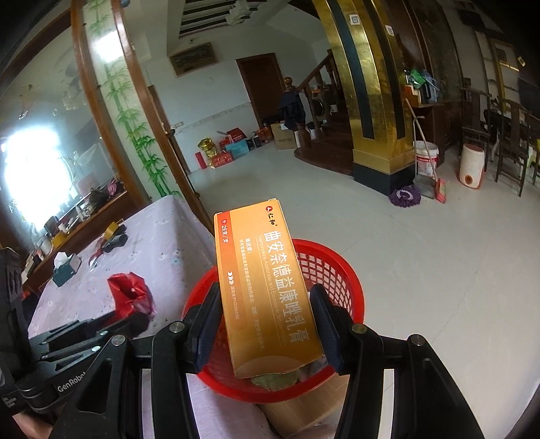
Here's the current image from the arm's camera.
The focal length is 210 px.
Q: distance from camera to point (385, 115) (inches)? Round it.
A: 47 in.
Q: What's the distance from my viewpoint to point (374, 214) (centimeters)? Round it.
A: 145 cm.
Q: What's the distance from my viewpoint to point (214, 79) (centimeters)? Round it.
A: 342 cm.
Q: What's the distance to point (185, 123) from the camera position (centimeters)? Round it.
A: 365 cm.
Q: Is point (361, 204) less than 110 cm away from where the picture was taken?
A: Nope.
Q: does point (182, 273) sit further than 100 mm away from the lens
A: Yep.
